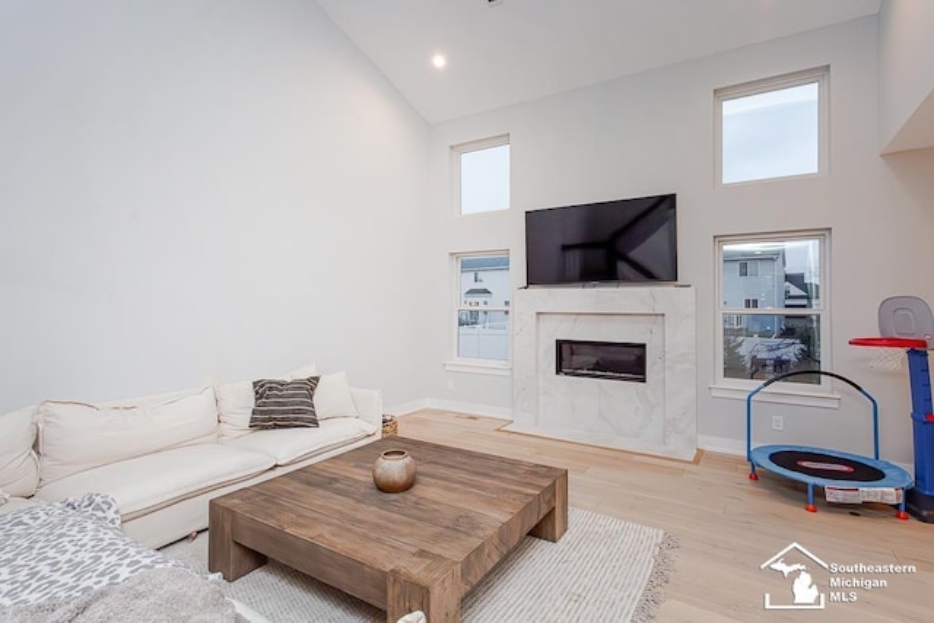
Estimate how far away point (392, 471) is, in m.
2.201
